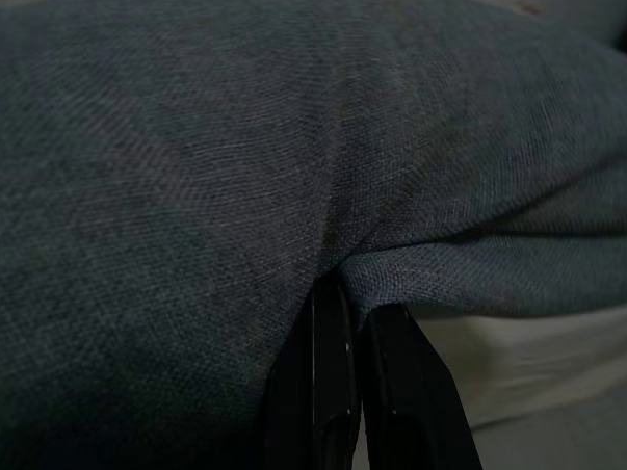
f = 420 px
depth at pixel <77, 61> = 6.4cm.
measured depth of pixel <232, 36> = 7.3cm.
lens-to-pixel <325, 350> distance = 7.2cm.
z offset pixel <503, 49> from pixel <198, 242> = 4.2cm.
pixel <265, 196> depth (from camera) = 6.9cm.
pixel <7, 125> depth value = 5.9cm.
